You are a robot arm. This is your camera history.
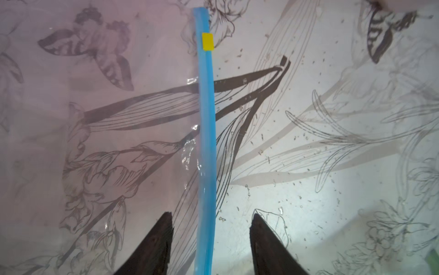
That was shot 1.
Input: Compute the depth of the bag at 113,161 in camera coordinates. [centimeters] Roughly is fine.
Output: 14
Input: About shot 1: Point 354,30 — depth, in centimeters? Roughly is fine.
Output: 14
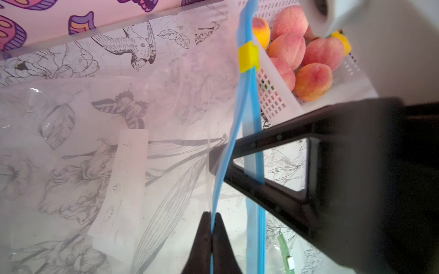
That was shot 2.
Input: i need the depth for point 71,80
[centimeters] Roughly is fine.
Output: 25
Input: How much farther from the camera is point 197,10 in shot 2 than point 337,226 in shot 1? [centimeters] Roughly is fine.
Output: 22
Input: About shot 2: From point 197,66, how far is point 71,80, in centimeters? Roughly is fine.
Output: 21
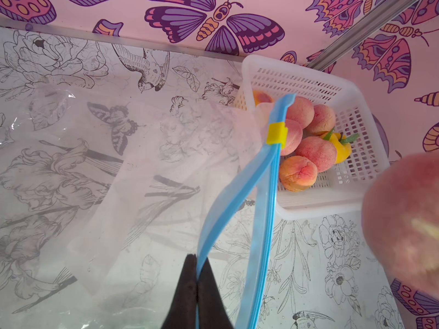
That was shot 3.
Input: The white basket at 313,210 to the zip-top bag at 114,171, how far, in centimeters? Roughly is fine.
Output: 31
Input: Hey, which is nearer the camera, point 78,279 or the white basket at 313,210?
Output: point 78,279
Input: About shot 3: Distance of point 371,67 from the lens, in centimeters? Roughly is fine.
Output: 54
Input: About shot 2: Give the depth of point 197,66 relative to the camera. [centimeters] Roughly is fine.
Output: 31
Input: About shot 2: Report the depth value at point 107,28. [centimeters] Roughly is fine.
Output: 30
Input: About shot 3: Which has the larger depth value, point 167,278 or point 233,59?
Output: point 233,59
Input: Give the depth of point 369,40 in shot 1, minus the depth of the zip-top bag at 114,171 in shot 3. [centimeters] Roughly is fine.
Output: -13
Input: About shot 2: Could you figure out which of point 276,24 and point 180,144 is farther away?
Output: point 276,24
